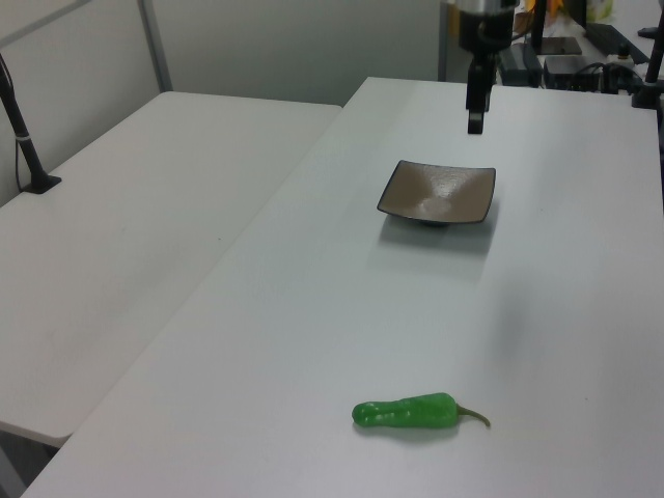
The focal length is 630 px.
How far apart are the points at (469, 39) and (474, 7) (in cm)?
4.6
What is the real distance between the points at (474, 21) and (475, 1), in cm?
2.8
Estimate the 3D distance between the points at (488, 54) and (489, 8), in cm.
6.3
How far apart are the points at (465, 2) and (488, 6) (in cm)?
3.3
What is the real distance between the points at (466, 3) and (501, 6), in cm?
4.7
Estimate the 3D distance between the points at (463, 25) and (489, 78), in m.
0.083
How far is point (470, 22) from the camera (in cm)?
87.4
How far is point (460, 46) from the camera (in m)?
0.909
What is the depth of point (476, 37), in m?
0.879
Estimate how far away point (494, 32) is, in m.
0.871
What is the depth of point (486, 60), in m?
0.892
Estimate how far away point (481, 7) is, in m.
0.849
